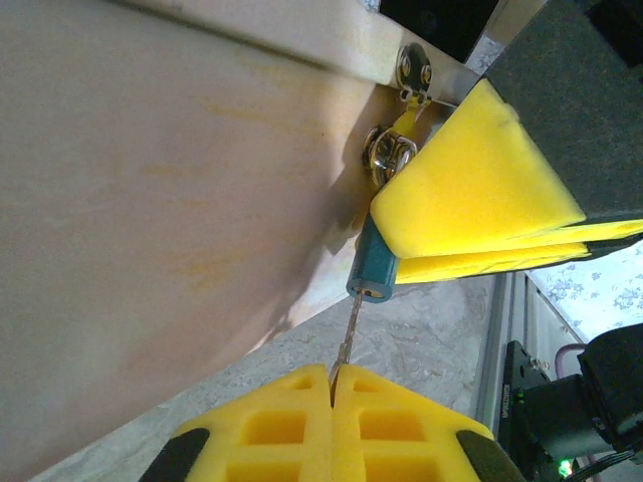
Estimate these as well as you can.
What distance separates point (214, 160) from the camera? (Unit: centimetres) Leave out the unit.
6.2

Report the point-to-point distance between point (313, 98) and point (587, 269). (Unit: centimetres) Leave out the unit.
66.3

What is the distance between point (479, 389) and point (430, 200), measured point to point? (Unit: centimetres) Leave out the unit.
34.7

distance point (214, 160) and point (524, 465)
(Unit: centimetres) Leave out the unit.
35.1

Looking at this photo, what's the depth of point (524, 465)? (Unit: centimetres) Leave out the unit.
30.2

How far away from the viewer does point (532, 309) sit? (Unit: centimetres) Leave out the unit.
56.4

